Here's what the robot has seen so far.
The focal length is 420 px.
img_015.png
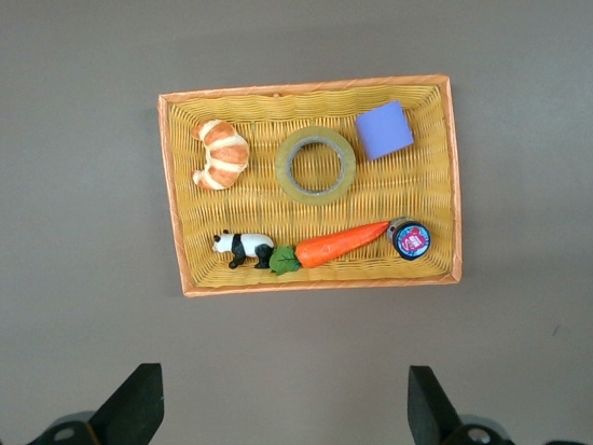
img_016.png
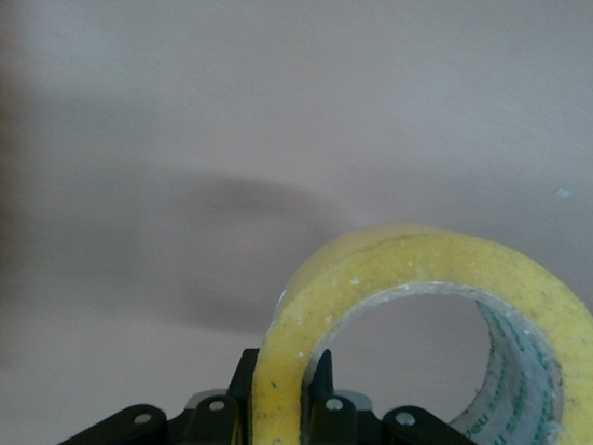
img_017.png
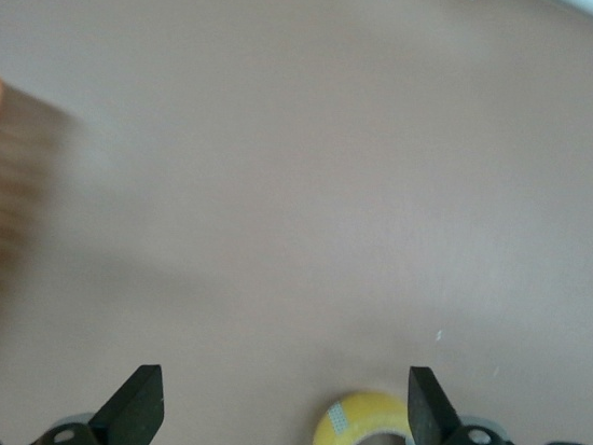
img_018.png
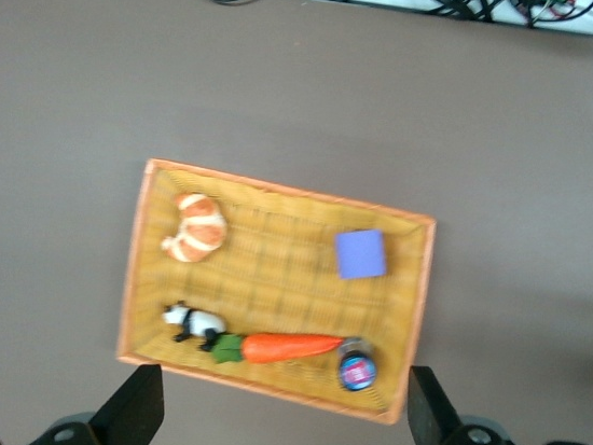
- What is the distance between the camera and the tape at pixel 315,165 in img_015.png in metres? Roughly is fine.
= 0.63
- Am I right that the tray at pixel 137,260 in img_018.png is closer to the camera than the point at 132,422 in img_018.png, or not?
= no
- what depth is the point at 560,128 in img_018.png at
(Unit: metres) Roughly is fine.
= 0.59
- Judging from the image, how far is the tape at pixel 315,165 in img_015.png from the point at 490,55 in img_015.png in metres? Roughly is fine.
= 0.30
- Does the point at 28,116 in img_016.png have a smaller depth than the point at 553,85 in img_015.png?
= yes
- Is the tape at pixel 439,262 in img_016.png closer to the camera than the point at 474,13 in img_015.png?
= yes
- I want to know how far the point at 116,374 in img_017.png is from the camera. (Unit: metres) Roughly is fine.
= 0.36
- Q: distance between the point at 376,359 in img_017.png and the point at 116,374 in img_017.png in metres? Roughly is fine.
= 0.23
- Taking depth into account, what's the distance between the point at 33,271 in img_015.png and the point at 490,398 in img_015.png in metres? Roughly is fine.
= 0.76
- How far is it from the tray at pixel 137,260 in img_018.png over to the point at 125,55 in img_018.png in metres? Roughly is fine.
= 0.31
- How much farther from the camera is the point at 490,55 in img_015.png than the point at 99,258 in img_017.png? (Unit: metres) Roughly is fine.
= 0.24
